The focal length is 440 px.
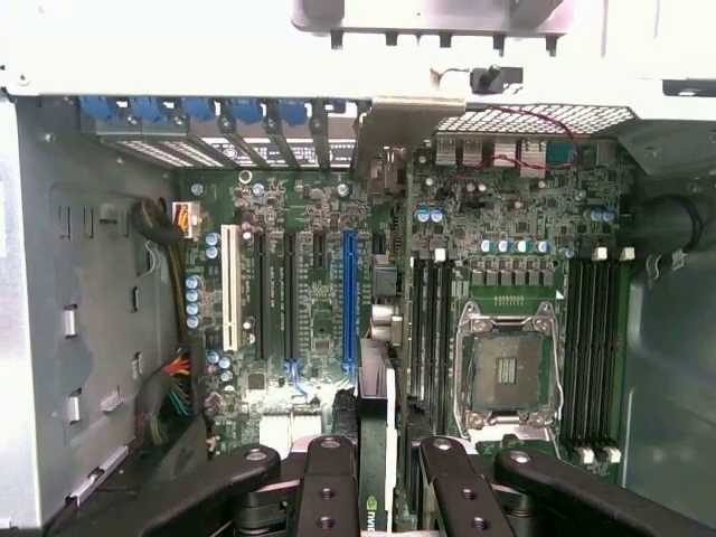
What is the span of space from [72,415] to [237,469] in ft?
0.463

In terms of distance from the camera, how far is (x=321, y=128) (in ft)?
0.649

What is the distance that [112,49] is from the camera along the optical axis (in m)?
0.150

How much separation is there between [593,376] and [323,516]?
0.307 meters

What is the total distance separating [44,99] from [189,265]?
0.493ft

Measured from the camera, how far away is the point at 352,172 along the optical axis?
1.007 ft

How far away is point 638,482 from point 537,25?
34.0 cm

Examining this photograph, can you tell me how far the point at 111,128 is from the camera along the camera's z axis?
19.3 cm

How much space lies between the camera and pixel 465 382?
32.2 cm

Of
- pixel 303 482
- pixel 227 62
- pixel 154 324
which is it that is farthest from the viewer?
pixel 154 324

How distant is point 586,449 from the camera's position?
31.7 centimetres

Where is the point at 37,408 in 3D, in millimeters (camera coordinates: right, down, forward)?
(-124, 53, 169)

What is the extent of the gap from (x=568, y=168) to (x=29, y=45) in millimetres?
310

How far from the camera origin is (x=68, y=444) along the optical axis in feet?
0.616

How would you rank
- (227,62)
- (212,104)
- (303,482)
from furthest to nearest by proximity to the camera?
(212,104)
(227,62)
(303,482)

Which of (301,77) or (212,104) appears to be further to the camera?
(212,104)

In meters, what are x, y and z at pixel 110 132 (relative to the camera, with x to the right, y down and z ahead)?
(-0.110, -0.063, 0.194)

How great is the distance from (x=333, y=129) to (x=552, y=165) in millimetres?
182

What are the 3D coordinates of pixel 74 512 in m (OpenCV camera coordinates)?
(-0.121, 0.102, 0.186)

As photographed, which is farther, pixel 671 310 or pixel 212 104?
pixel 671 310

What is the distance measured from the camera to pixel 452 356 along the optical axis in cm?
32.2

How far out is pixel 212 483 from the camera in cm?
8.7

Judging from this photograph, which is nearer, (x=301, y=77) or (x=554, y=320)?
(x=301, y=77)
